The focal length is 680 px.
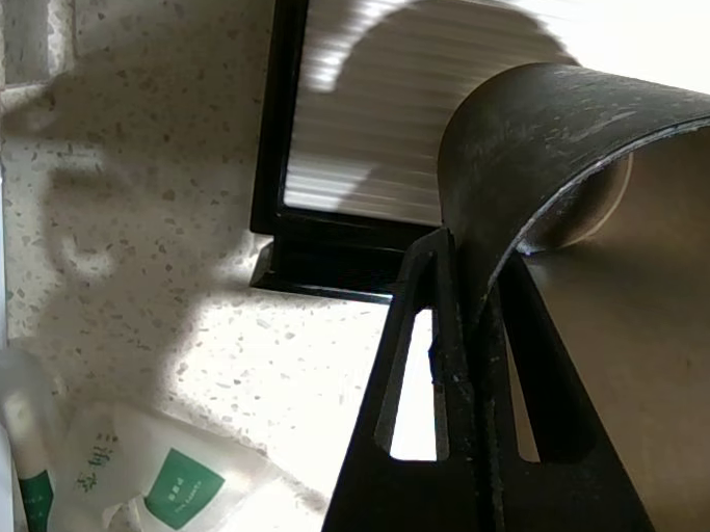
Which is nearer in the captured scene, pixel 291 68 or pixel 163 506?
pixel 291 68

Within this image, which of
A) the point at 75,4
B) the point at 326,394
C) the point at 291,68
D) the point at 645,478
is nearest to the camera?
the point at 645,478

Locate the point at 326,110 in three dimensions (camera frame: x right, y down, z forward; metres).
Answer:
(-0.008, -0.047, 0.209)

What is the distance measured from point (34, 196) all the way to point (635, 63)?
228mm

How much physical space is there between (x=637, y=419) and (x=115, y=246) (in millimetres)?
213

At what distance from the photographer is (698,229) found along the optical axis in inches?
6.86

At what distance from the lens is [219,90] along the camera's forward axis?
0.883ft

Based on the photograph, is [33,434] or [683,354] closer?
[683,354]

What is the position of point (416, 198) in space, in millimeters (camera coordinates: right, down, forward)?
(20, -21, 218)

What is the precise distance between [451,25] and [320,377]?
166mm

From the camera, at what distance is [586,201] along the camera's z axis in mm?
214

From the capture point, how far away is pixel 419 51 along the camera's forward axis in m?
0.206

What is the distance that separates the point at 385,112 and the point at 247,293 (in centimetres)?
11.5

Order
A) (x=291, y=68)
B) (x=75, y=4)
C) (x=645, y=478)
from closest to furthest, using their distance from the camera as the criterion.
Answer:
1. (x=645, y=478)
2. (x=291, y=68)
3. (x=75, y=4)

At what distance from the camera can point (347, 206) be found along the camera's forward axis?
8.55 inches

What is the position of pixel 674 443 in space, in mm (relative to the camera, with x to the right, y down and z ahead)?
(76, 42, 152)

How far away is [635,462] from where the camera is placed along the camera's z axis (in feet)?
0.493

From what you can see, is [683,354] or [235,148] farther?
[235,148]

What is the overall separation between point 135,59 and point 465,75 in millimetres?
131

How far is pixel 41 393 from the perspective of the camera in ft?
0.909

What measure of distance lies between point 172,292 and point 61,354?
0.180 ft

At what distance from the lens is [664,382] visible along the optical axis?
6.45 inches

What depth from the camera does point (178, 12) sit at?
10.25 inches
